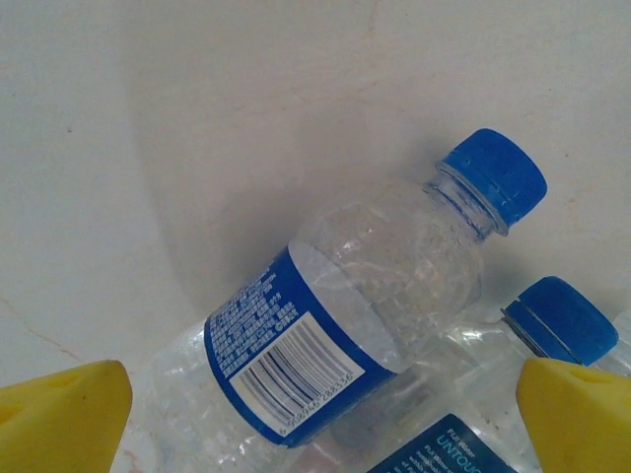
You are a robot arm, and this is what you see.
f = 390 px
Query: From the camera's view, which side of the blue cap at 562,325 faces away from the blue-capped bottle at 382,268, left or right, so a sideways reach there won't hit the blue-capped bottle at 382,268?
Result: Right.
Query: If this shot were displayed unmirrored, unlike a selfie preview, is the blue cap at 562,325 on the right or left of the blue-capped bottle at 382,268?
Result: Right.
